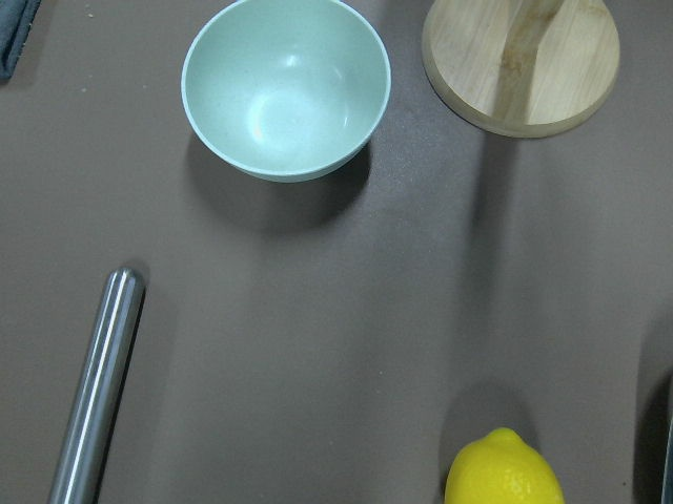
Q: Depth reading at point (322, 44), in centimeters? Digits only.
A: 35.1
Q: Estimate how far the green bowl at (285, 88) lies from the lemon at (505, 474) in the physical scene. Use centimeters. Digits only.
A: 29.3
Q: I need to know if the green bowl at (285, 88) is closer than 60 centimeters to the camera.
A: yep
